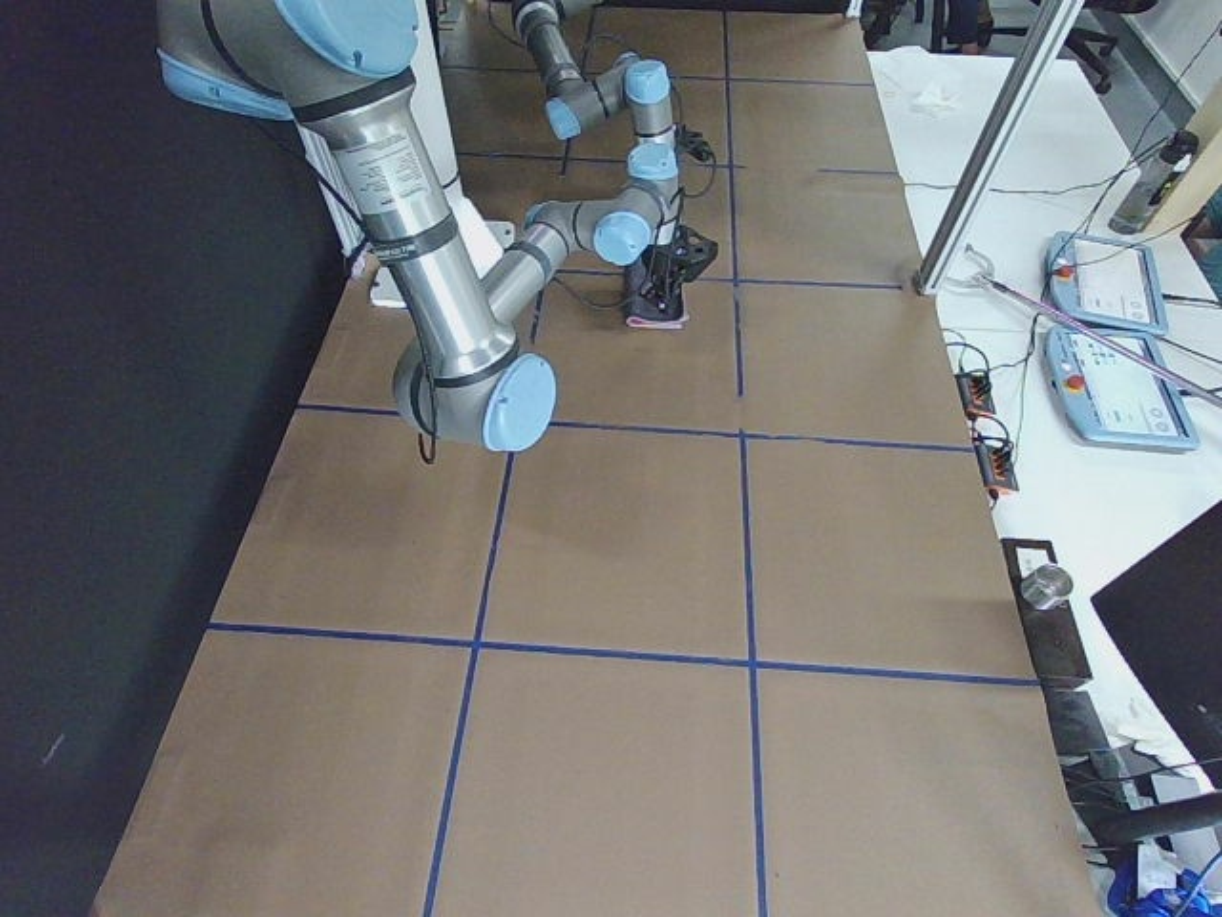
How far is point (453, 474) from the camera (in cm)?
118.6
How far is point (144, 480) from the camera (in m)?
1.003
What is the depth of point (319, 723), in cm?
95.7
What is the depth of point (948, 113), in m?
2.013
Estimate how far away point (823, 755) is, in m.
0.935
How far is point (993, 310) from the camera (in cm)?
156.2
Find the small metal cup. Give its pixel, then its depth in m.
(1045, 587), 1.078 m
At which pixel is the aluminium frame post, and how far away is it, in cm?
(1043, 29), 102.0 cm
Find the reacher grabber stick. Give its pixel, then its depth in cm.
(986, 277), 159.9 cm
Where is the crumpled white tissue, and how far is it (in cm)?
(930, 102), 203.8 cm
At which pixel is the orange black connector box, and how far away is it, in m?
(974, 388), 1.377 m
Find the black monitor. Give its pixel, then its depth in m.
(1161, 616), 0.890 m
